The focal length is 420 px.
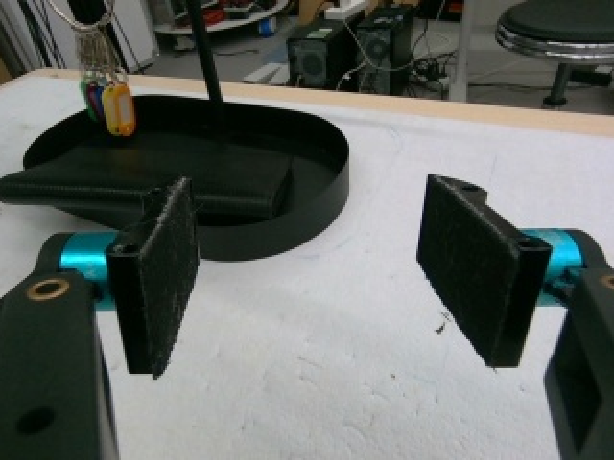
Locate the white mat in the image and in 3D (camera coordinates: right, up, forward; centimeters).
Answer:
[330, 324], at (1.2, -5.0, 22.0)

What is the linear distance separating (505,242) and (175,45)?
3.17 m

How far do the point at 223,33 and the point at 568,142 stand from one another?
10.281 ft

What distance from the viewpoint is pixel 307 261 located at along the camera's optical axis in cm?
25.8

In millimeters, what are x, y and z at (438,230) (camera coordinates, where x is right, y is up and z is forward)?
(31, 0, 103)

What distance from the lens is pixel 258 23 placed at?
2925 millimetres

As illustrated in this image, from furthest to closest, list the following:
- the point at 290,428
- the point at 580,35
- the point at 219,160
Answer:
the point at 580,35
the point at 219,160
the point at 290,428

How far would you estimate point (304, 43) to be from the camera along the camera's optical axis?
5.191 ft

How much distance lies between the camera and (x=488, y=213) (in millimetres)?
88

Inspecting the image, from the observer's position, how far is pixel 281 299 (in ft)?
0.77

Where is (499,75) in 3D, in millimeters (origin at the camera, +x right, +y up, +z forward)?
(820, 661, 1842)

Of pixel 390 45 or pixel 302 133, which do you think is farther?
pixel 390 45

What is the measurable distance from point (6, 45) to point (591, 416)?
210.9cm

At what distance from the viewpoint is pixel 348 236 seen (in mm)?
273

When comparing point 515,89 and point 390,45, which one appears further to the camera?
point 515,89

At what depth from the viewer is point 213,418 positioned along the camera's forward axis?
0.611 ft

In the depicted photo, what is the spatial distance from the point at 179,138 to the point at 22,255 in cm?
17.2

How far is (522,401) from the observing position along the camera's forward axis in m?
0.18
